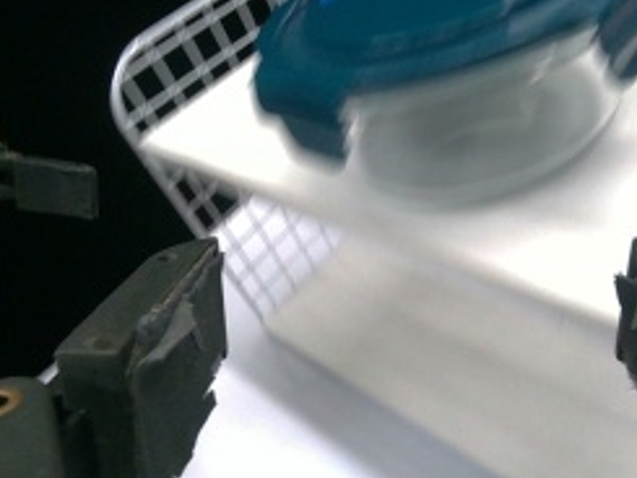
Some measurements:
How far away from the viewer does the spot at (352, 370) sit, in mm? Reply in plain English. Along the camera's viewing axis, the spot at (352, 370) is 419 mm out.
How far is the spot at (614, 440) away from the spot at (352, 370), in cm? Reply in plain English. distance from the spot at (614, 440) to the spot at (352, 370) is roughly 18.4 cm
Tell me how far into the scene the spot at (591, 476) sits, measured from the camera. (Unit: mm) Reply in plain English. The depth of the spot at (591, 476) is 297 mm.
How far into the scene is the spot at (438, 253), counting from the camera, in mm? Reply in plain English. Along the camera's viewing axis, the spot at (438, 253) is 214 mm out.
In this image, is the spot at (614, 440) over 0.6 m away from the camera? No
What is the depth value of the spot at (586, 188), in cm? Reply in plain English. The estimated depth of the spot at (586, 188) from the camera is 20.9 cm.
